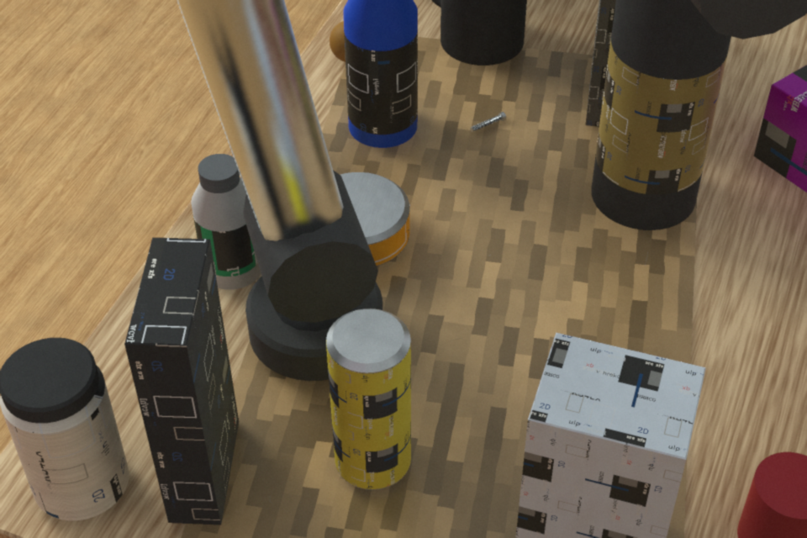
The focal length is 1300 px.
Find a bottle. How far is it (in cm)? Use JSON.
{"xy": [224, 221], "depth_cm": 97.5}
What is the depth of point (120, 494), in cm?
88.6
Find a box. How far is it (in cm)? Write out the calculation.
Location: (606, 442)
Edges: (527, 433), (684, 466)
Apparent size = √((684 − 527)² + (466 − 433)²) = 160 px
Physical size ≈ 8.9 cm
Depth = focal length × physical size ÷ apparent size = 1300 × 8.9 ÷ 160 = 72.3 cm
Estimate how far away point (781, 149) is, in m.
1.103
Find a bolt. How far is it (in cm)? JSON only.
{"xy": [488, 122], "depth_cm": 115.9}
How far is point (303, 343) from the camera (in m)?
0.941
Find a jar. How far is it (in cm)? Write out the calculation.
Location: (63, 428)
Edges: (14, 443), (114, 413)
Apparent size = √((114 − 14)² + (443 − 413)²) = 104 px
Physical size ≈ 6.4 cm
Depth = focal length × physical size ÷ apparent size = 1300 × 6.4 ÷ 104 = 80.0 cm
